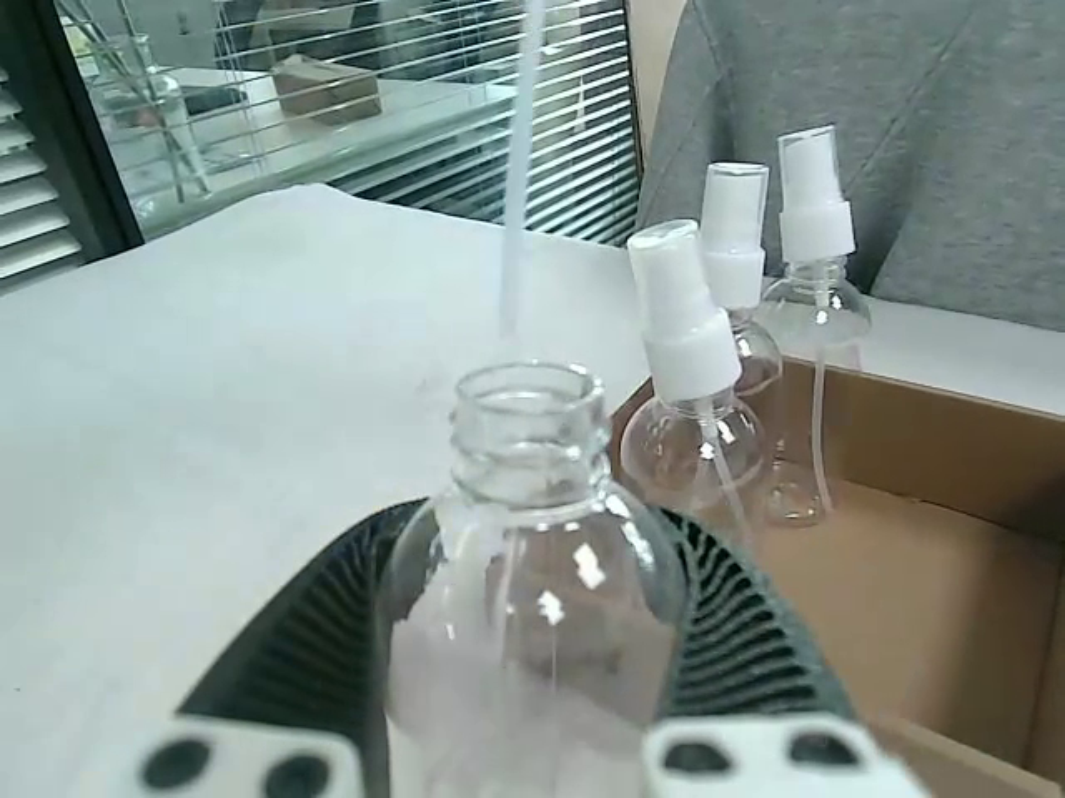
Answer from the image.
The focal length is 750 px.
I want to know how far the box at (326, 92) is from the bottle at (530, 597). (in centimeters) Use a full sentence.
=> From the box at (326, 92) to the bottle at (530, 597) it is 92.1 cm.
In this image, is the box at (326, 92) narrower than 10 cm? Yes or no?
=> Yes
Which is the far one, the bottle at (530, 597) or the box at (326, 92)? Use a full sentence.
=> Between the box at (326, 92) and the bottle at (530, 597), the one that lies farther from the camera is the box.
